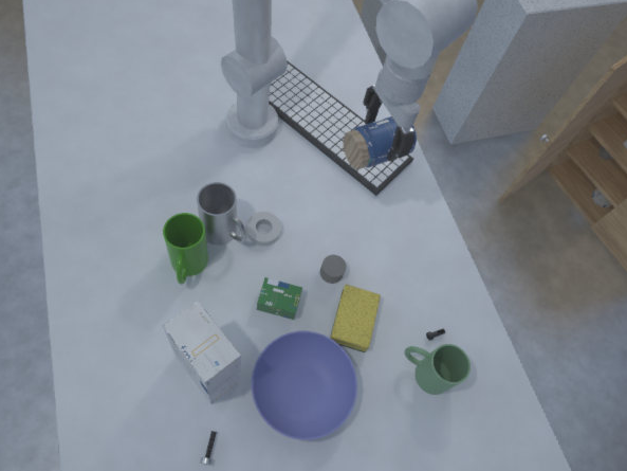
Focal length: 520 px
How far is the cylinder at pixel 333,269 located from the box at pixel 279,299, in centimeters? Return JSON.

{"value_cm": 11.8}

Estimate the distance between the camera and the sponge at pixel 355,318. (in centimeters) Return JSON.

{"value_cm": 92.6}

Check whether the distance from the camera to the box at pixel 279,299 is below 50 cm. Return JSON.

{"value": false}

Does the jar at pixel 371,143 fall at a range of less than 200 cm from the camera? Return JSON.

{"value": true}

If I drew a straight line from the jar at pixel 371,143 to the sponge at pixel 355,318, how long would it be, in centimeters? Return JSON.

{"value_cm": 31.4}

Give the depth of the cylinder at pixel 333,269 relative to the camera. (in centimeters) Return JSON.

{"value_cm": 96.4}

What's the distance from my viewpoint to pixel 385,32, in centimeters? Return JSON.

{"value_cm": 63.3}

